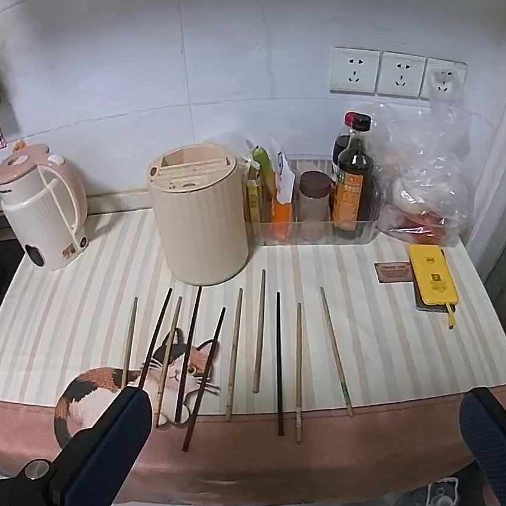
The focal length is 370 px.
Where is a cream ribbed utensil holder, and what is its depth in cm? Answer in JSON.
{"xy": [200, 222], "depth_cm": 49.5}
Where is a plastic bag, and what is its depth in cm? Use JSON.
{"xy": [428, 178], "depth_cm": 57.6}
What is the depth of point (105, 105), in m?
0.54
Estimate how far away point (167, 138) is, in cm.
62.0
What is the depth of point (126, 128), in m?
0.59
